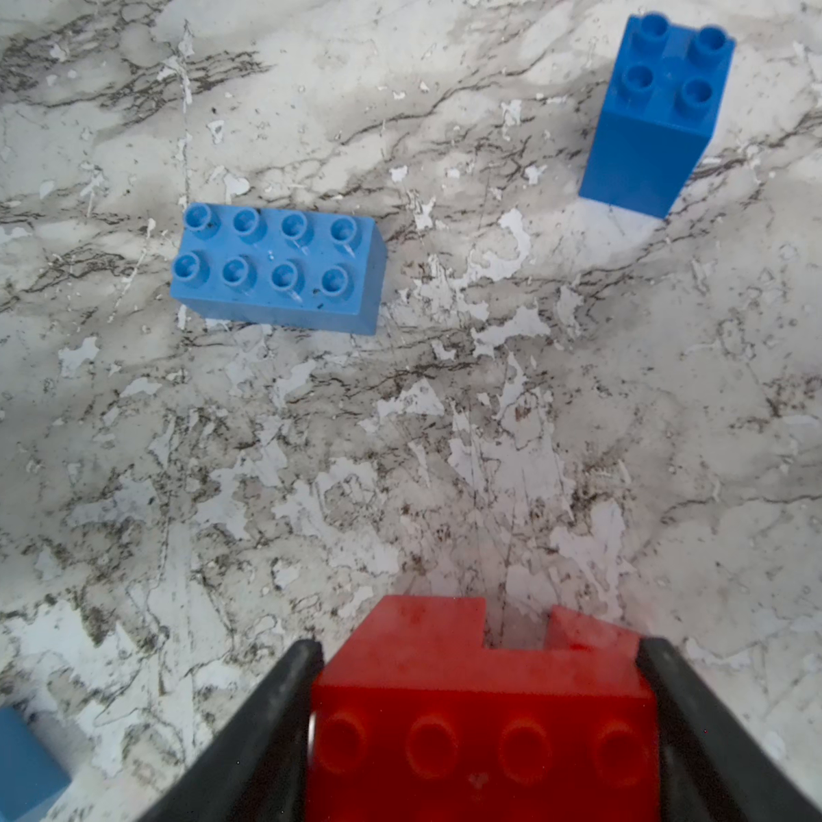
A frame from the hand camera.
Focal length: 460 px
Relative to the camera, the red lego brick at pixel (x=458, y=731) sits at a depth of 2.9 inches.
